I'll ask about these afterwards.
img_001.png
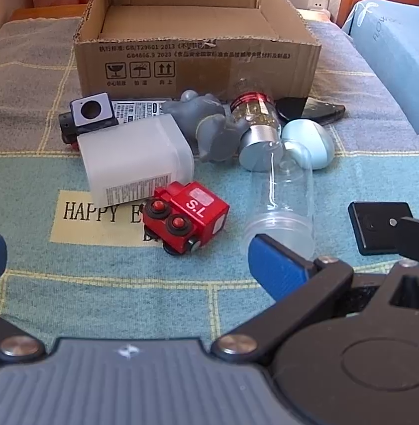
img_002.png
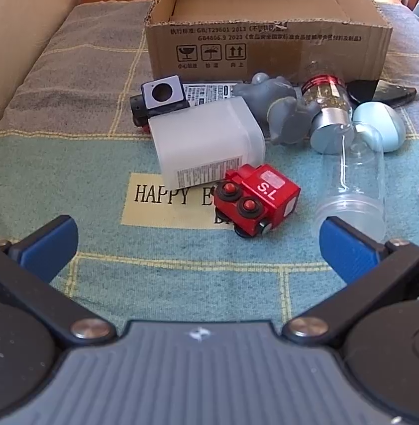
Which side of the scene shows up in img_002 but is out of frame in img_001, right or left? left
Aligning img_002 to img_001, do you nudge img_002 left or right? left
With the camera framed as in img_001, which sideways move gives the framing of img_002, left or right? left
